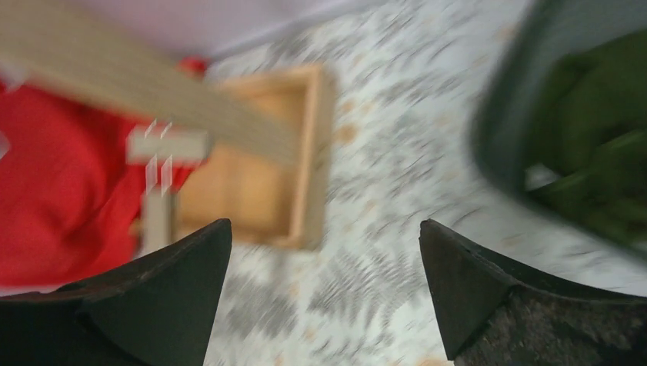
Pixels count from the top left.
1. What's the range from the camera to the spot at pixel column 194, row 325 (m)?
0.108 meters
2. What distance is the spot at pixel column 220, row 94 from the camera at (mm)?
297 millimeters
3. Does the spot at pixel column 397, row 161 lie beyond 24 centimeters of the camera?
yes
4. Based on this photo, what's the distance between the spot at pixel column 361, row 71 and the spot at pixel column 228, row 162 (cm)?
24.5 centimeters
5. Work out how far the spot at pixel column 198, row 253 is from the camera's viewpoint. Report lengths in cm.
11.1 centimeters
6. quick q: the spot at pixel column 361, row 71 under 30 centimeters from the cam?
no
